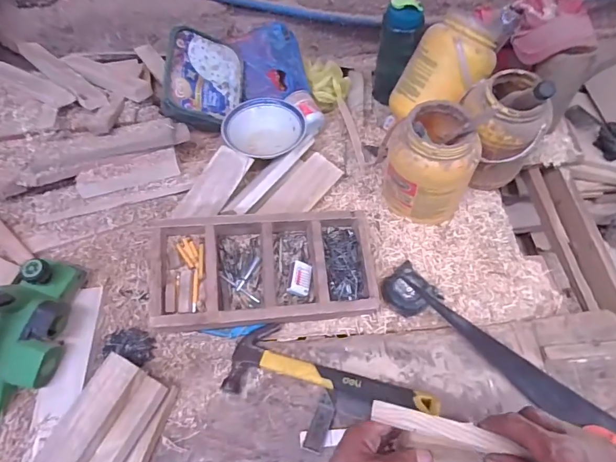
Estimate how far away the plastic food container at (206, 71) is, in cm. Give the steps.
Edges: (201, 32), (201, 129)
Physical size ≈ 21.1 cm
Size in the image = 129 - 32 = 97 px
Focal length ≈ 420 px
Distance = focal length × physical size / size in the image = 420 × 21.1 / 97 = 91.4 cm
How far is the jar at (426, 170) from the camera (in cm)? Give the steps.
Edges: (431, 100), (431, 224)
Physical size ≈ 23.3 cm
Size in the image = 224 - 100 = 124 px
Distance = focal length × physical size / size in the image = 420 × 23.3 / 124 = 78.9 cm
